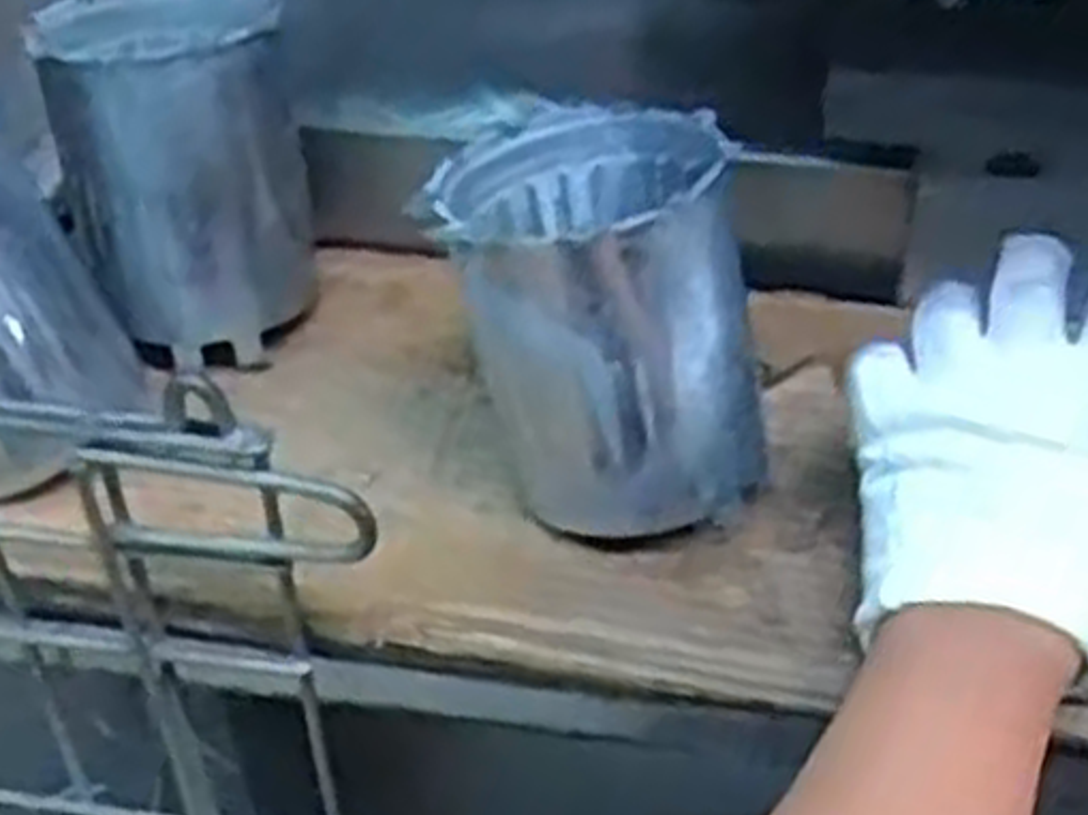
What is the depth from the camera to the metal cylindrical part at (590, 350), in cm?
55.1
